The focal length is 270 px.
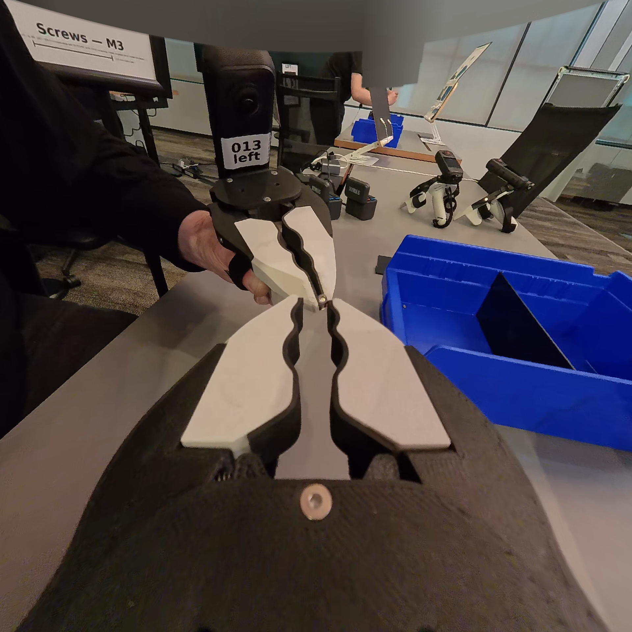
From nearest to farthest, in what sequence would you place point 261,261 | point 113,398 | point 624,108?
point 261,261
point 113,398
point 624,108

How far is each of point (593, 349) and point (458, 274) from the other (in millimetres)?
197

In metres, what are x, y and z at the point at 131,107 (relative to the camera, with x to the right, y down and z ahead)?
(-1.479, -1.675, 2.130)

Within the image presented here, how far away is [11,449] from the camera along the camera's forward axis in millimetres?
205

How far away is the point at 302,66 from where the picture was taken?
2357 millimetres

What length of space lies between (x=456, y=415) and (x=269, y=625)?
0.191ft

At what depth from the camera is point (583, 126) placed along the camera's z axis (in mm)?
816

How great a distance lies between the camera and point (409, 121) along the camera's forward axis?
4.146 m

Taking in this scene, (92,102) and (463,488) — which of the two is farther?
(92,102)

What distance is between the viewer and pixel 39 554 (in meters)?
0.164

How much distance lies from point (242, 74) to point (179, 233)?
0.614 feet

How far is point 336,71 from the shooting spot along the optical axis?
2.043m

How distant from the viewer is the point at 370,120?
1585mm

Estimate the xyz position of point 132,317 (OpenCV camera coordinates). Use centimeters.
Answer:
(-25.4, 0.2, 36.6)

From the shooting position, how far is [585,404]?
21.8 cm

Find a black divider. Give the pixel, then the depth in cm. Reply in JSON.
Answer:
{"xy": [519, 325], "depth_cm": 30.4}

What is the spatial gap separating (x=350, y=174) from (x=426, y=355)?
3.614 ft

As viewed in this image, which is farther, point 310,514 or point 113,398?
point 113,398
